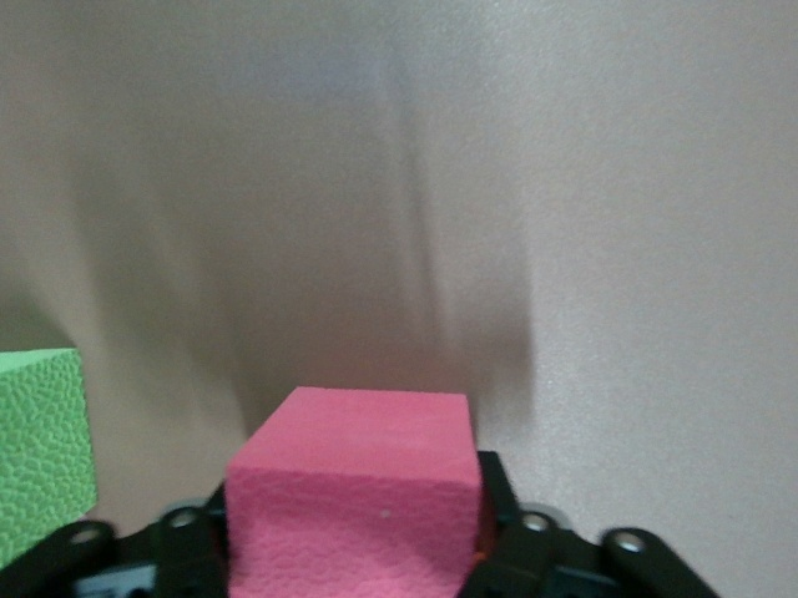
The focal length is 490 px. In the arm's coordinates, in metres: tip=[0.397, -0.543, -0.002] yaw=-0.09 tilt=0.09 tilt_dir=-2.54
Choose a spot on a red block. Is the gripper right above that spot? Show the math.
Red block: at (354, 498)
Going straight down, the gripper lands at: (372, 487)
Gap right in the picture ≈ 0.003 m
Gap up in the picture ≈ 0.023 m, ignoring height (the point only appears below the landing spot because of the viewpoint)
Picture right, in the arm's axes = (cos(yaw), sin(yaw)) = (cos(-0.09), sin(-0.09)) = (0.996, -0.090)
Picture up, in the arm's axes = (-sin(yaw), cos(yaw)) = (0.090, 0.996)
Move = gap right × picture right + gap up × picture up = 0.003 × (0.996, -0.090) + 0.023 × (0.090, 0.996) = (0.005, 0.023) m
New position = tip + move = (0.397, -0.543) + (0.005, 0.023) = (0.402, -0.520) m
Length of the move = √(0.005² + 0.023²) = 0.024 m
Lined up (within 0.02 m)? 0.024 ≥ 0.02, so no
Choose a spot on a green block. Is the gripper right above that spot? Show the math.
Green block: at (38, 449)
Going straight down, the gripper lands at: (372, 487)
Gap right in the picture ≈ -0.107 m
Gap up in the picture ≈ 0.018 m
Picture right, in the arm's axes = (cos(yaw), sin(yaw)) = (cos(-0.09), sin(-0.09)) = (0.996, -0.090)
Picture up, in the arm's axes = (-sin(yaw), cos(yaw)) = (0.090, 0.996)
Move = gap right × picture right + gap up × picture up = -0.107 × (0.996, -0.090) + 0.018 × (0.090, 0.996) = (-0.105, 0.028) m
New position = tip + move = (0.397, -0.543) + (-0.105, 0.028) = (0.292, -0.515) m
Length of the move = √((-0.105)² + 0.028²) = 0.109 m
Lined up (within 0.02 m)? 0.109 ≥ 0.02, so no
